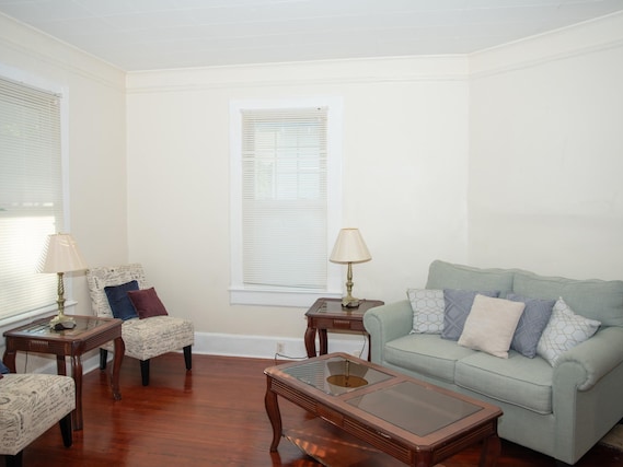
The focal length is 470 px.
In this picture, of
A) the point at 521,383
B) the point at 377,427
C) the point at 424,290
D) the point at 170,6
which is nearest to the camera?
the point at 377,427

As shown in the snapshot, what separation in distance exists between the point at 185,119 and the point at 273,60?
1067 mm

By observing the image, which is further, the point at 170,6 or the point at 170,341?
the point at 170,341

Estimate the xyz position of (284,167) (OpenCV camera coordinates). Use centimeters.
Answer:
(-26, -63, 451)

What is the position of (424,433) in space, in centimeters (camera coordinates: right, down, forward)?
(51, 91, 212)

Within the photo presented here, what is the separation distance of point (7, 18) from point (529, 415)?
14.3 ft

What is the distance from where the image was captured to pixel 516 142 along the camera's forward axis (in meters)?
3.92

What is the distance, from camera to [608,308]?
3.03 metres

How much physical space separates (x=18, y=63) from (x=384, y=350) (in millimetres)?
3470

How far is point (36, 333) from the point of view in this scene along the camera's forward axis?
3.23 metres

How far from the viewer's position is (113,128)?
4594mm

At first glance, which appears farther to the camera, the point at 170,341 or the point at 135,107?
the point at 135,107

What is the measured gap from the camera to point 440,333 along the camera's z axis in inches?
141

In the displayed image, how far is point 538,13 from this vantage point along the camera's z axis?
3.26 meters

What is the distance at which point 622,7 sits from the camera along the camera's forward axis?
10.4 feet

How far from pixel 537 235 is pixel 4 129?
13.6 feet

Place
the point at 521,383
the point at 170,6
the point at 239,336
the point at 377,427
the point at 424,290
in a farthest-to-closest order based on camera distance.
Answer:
the point at 239,336, the point at 424,290, the point at 170,6, the point at 521,383, the point at 377,427

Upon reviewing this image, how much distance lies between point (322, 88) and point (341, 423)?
310cm

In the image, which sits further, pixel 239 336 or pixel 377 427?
pixel 239 336

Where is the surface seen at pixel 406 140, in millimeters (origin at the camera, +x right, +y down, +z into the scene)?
(878, -858, 4311)

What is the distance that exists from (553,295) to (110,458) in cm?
306

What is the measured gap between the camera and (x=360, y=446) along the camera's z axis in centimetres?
276

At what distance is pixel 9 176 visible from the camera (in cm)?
345
